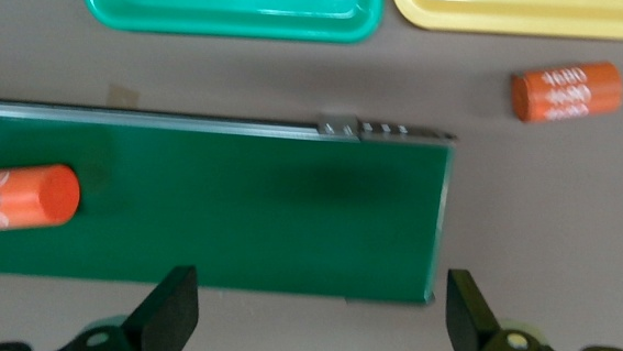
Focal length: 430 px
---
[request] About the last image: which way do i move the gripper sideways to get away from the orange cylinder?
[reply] right
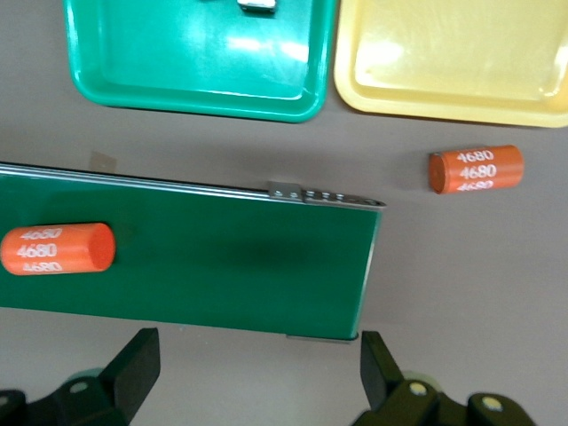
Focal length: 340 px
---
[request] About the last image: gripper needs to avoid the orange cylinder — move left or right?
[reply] right
